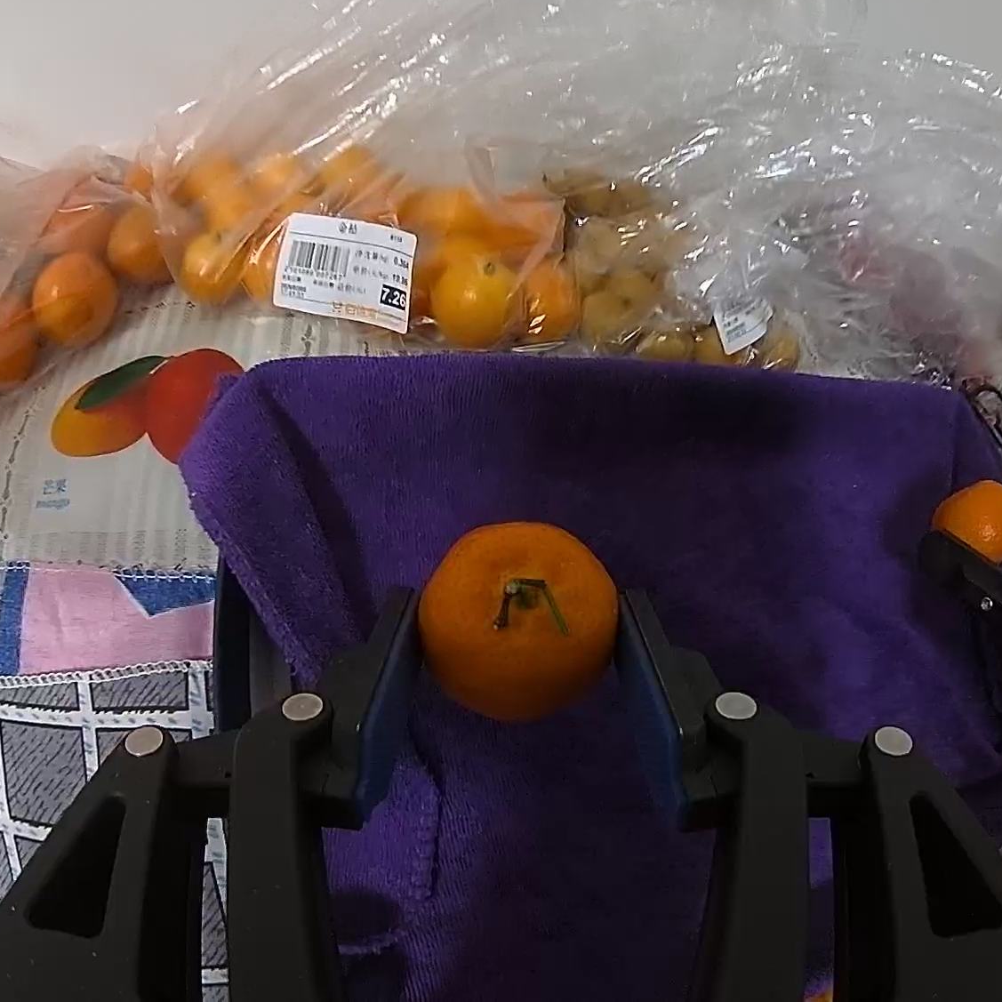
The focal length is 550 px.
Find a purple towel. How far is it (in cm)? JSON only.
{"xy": [615, 452], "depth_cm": 17.8}
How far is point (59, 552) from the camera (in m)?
0.131
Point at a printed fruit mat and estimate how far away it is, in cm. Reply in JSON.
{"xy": [81, 425], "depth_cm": 15.4}
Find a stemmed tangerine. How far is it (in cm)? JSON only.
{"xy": [517, 618], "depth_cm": 9.2}
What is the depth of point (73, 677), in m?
0.115
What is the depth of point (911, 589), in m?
0.183
